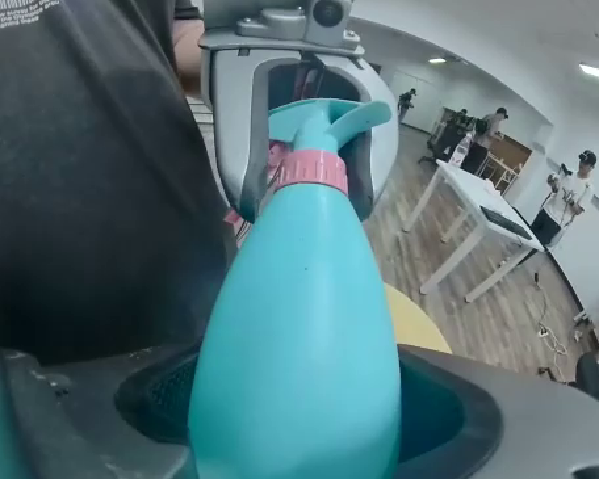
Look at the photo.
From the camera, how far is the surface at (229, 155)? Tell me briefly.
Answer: 79mm from the camera.
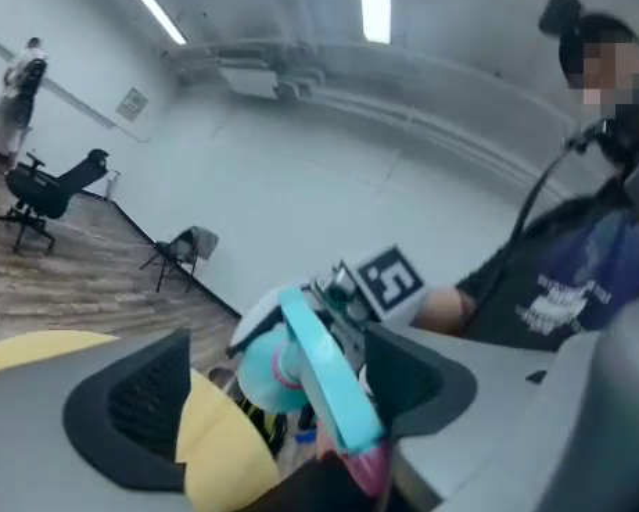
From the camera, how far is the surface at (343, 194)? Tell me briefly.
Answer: 2524mm from the camera.
